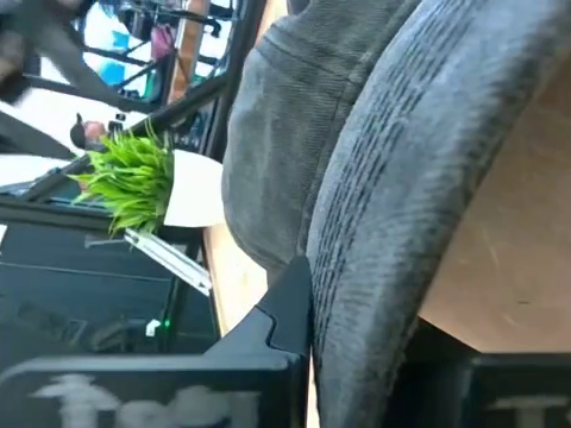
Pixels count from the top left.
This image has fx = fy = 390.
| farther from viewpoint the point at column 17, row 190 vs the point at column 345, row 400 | The point at column 17, row 190. |
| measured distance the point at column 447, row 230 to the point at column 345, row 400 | 3.1 cm. |
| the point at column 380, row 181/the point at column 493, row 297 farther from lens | The point at column 493, row 297. |
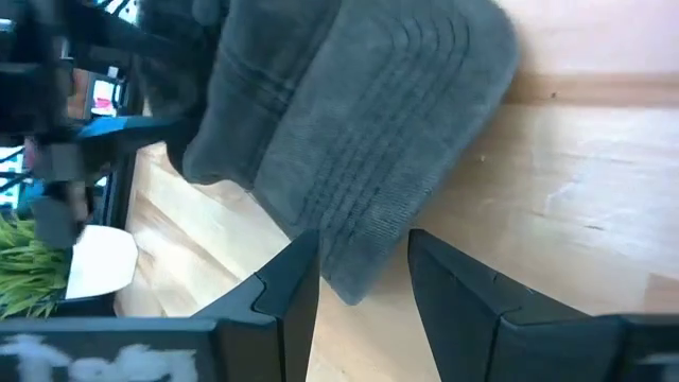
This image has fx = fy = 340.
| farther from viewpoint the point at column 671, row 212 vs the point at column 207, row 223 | The point at column 207, row 223. |
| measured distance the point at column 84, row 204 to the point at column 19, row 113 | 5.7 cm. |
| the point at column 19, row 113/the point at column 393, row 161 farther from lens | The point at column 19, row 113. |
